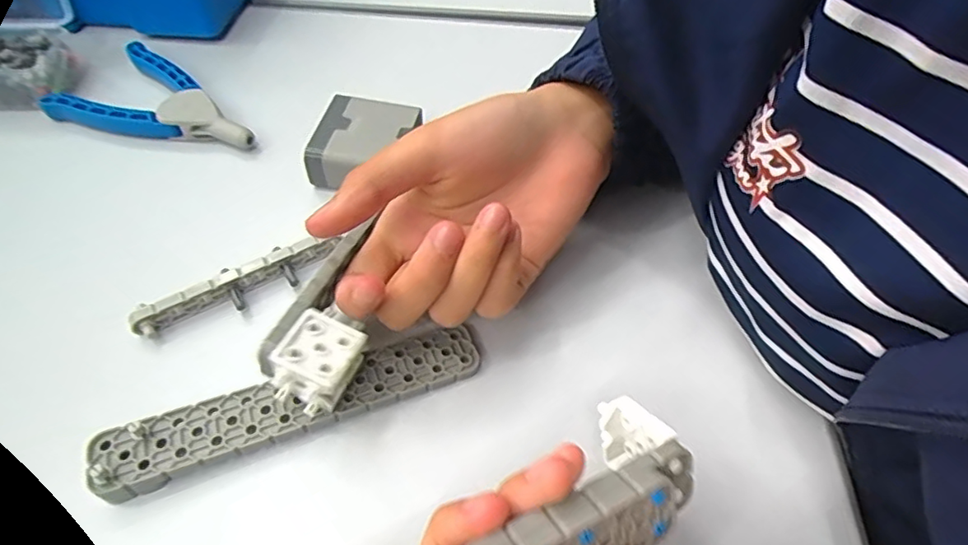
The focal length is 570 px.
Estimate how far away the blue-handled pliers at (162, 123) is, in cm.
33.7
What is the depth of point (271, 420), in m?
0.224
